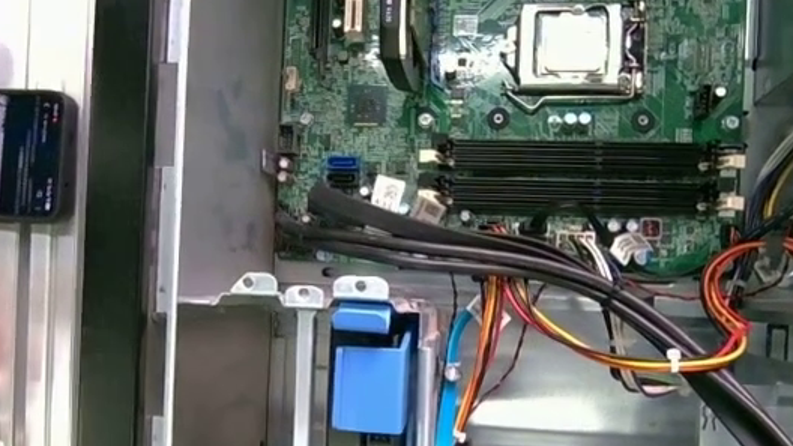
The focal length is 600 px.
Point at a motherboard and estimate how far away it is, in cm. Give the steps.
Position in the image: (526, 78)
Edge pixels: (283, 83), (743, 103)
Apparent size = √((743 − 283)² + (103 − 83)²) = 460 px
Real size ≈ 24.3 cm
Distance = focal length × real size ÷ apparent size = 600 × 24.3 ÷ 460 = 31.7 cm
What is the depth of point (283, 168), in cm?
32.4
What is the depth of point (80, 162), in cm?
36.4
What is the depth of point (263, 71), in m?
0.311
